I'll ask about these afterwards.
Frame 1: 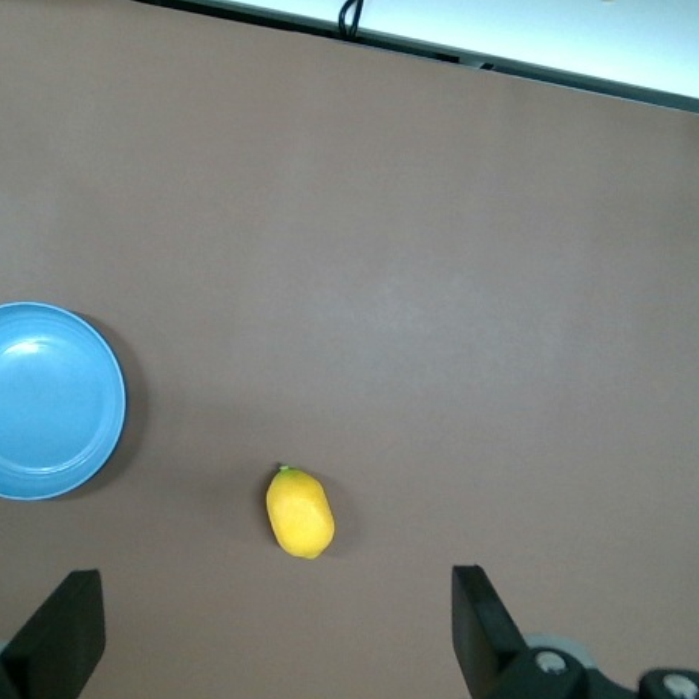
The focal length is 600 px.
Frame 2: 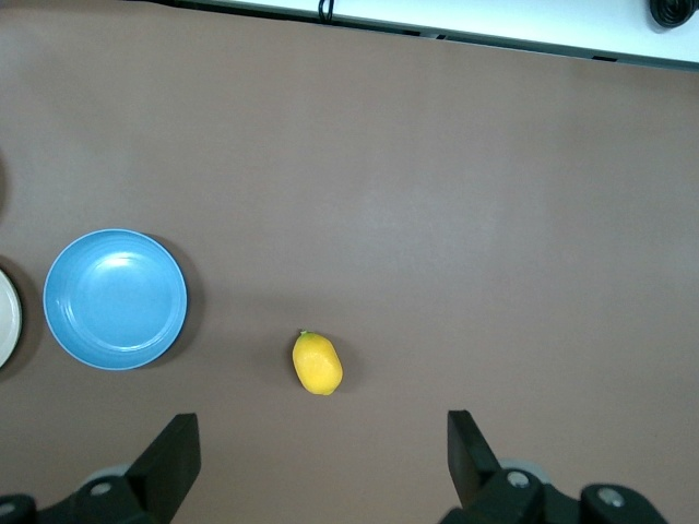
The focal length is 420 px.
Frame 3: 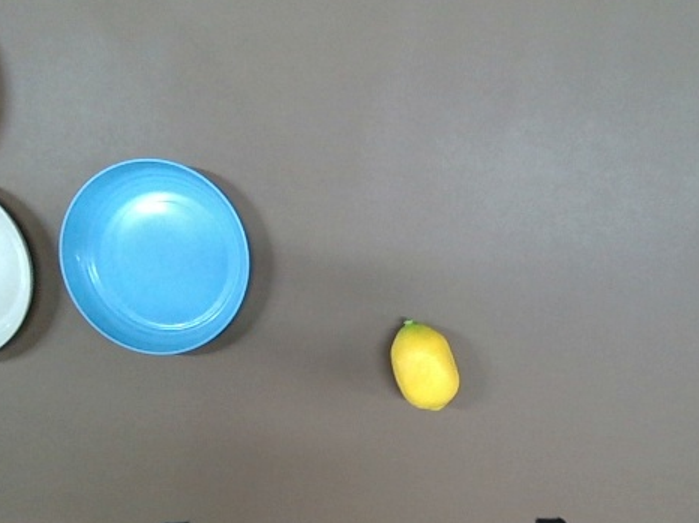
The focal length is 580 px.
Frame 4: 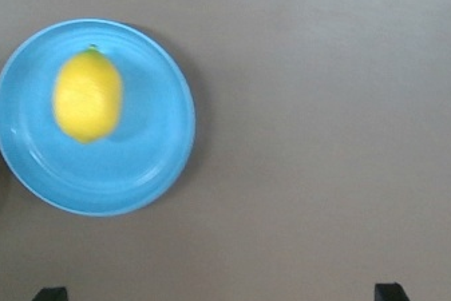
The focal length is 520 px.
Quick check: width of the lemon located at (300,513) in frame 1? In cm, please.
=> 6.2 centimeters wide.
